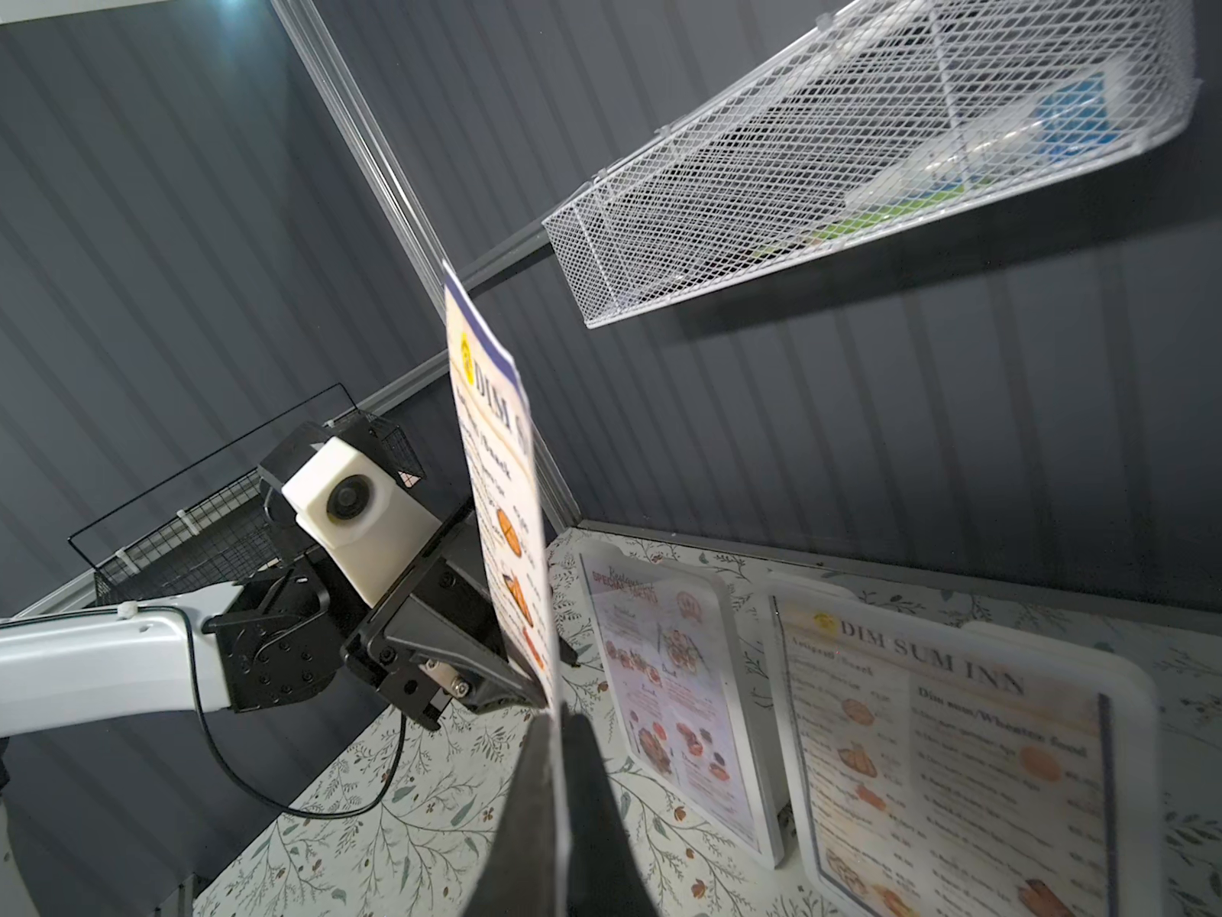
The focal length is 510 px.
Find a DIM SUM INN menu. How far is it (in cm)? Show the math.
Position in the image: (974, 743)
Edges: (783, 745), (1157, 745)
Apparent span = 1157 - 783 = 374 px
Real span: about 18.0 cm
Distance from the camera = focal length * real span / apparent span = 510 * 18.0 / 374 = 24.5 cm
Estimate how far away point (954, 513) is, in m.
0.50
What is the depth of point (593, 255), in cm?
46.9
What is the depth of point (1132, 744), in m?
0.19
